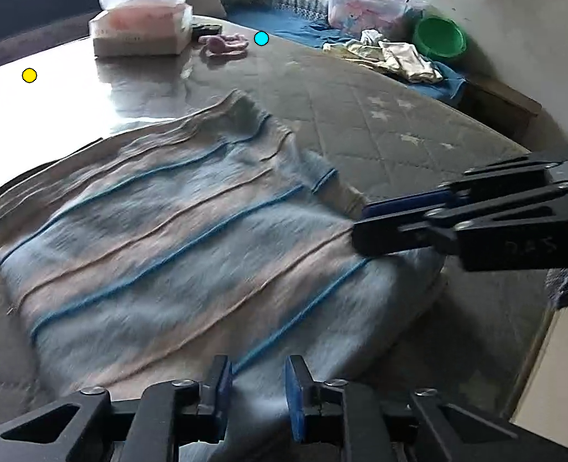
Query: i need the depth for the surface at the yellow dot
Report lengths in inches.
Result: Roughly 17.3 in.
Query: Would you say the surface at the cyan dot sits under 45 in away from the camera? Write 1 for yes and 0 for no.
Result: 1
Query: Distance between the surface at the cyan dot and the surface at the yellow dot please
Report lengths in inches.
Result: Roughly 13.4 in.
